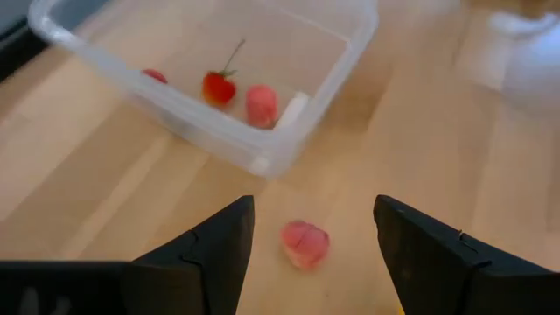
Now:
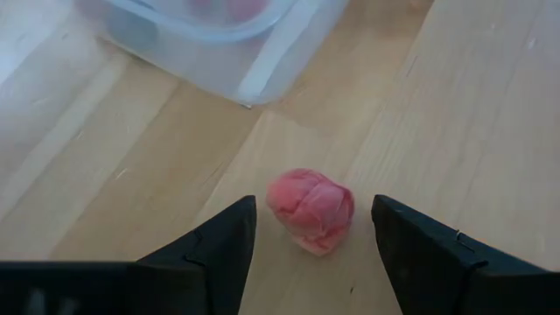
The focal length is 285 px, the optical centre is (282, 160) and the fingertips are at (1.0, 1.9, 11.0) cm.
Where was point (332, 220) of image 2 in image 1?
[318, 251]
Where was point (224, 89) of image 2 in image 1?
[242, 163]
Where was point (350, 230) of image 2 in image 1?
[327, 258]
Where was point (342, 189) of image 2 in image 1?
[323, 232]
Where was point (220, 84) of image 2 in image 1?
[239, 159]
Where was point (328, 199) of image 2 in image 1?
[315, 239]
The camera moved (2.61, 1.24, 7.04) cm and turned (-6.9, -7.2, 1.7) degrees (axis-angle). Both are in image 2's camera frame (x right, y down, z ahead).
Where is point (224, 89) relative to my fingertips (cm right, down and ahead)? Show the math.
Match in image 1: (242, 163)
Lens distortion: small
Corrected for the turn = (242, 163) rotated by (6.9, 7.2, -1.7) degrees = (278, 129)
Disparity in x = 278 − 224 = 54 px
Pixels from centre = 278 − 282 = -4 px
Depth = (focal length × move right − pixels from centre × move ahead) ÷ disparity = (285 × 2.61 − (-4) × 7.04) ÷ 54 = (743.85 − (-28.16)) ÷ 54 = 772.01 ÷ 54 = 14.3 cm
Right of the camera = (x − centre x) × depth ÷ focal length = (224 − 282) × 14.3 ÷ 285 = -2.9 cm
Down from the camera = (y − centre y) × depth ÷ focal length = (89 − 160) × 14.3 ÷ 285 = -3.6 cm
Offset = (right, down, depth) − fingertips = (-2.9, -3.6, 14.3) − (1.0, 1.9, 11.0) = (-3.9, -5.5, 3.3) cm
Would closing now pinch that exact spot? no
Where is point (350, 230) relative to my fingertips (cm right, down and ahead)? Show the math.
Match in image 1: (327, 258)
Lens distortion: small
Corrected for the turn = (327, 258) rotated by (6.9, 7.2, -1.7) degrees = (365, 221)
Disparity in x = 365 − 350 = 15 px
Pixels from centre = 365 − 282 = 83 px
Depth = (focal length × move right − pixels from centre × move ahead) ÷ disparity = (285 × 2.61 − 83 × 7.04) ÷ 15 = (743.85 − 584.32) ÷ 15 = 159.53 ÷ 15 = 10.6 cm
Right of the camera = (x − centre x) × depth ÷ focal length = (350 − 282) × 10.6 ÷ 285 = 2.5 cm
Down from the camera = (y − centre y) × depth ÷ focal length = (230 − 160) × 10.6 ÷ 285 = 2.6 cm
Offset = (right, down, depth) − fingertips = (2.5, 2.6, 10.6) − (1.0, 1.9, 11.0) = (1.5, 0.7, -0.4) cm
Would closing now pinch that exact spot? yes
